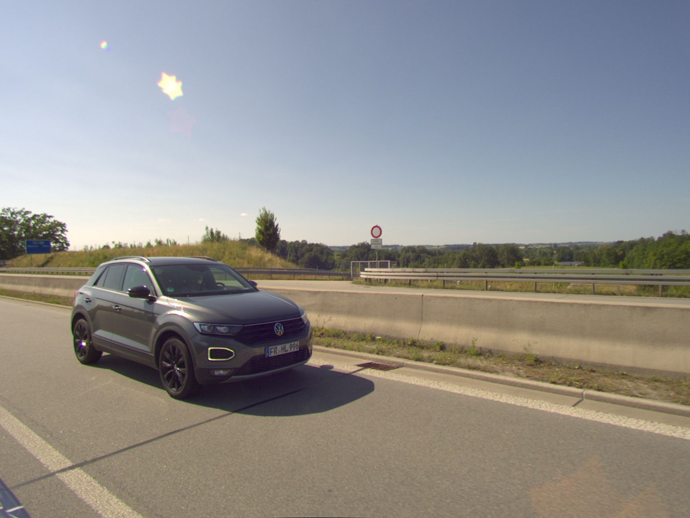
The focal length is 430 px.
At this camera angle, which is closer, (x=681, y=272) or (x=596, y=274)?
(x=681, y=272)

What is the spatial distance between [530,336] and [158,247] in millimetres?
63064

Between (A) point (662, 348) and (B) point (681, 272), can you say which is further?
(B) point (681, 272)

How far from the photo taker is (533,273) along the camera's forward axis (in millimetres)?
17861

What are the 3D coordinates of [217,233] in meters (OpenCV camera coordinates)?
(-15.77, -3.03, 52.18)

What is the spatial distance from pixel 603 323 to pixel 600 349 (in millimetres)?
318

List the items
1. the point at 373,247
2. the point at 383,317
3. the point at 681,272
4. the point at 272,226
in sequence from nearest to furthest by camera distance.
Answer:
1. the point at 383,317
2. the point at 681,272
3. the point at 373,247
4. the point at 272,226

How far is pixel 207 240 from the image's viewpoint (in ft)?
172

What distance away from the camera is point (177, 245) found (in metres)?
59.3

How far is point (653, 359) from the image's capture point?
17.5ft

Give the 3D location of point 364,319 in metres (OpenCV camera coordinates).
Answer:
(0.35, 1.08, 8.01)

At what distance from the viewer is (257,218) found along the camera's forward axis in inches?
1785

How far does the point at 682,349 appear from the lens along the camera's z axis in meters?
5.25

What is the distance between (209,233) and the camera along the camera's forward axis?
172ft

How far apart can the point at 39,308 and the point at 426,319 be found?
611 inches

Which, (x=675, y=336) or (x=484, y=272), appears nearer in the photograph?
(x=675, y=336)

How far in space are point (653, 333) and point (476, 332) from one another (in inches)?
84.2

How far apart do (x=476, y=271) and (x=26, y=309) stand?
1769 cm

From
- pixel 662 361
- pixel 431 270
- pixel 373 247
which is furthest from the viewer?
pixel 373 247

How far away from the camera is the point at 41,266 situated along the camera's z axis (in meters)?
71.6

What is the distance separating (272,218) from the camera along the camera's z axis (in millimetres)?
45145

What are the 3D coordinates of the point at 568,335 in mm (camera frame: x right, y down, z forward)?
(2996, 1003, 5979)

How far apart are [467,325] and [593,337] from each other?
168 centimetres
